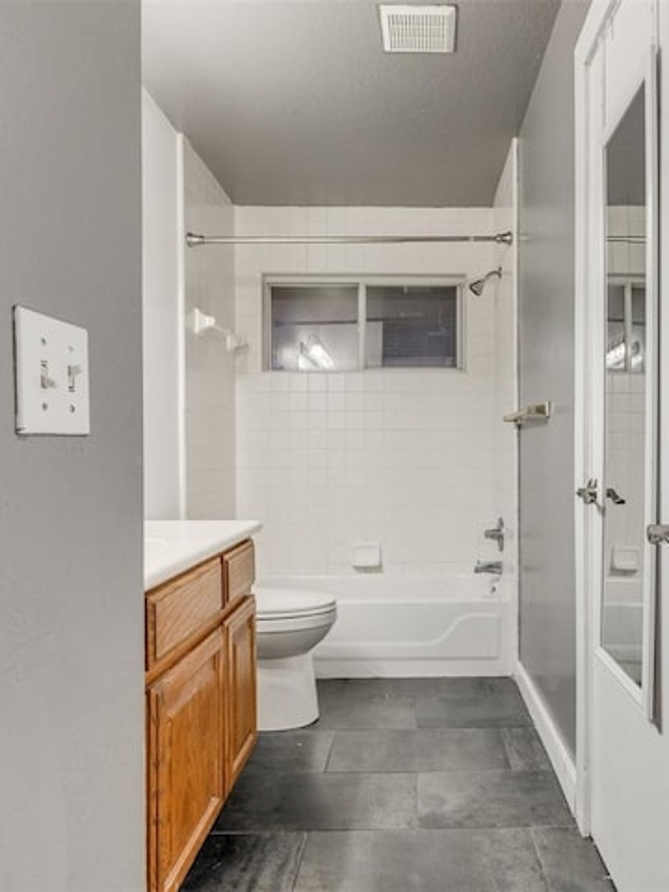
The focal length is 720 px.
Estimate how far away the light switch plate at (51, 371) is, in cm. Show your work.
Endpoints: (46, 314), (49, 435)
Physical size ≈ 11.5 cm
Apparent size = sqrt((49 - 46)^2 + (435 - 314)^2) = 121 px
Depth = focal length * physical size / apparent size = 720 * 11.5 / 121 = 68.4 cm
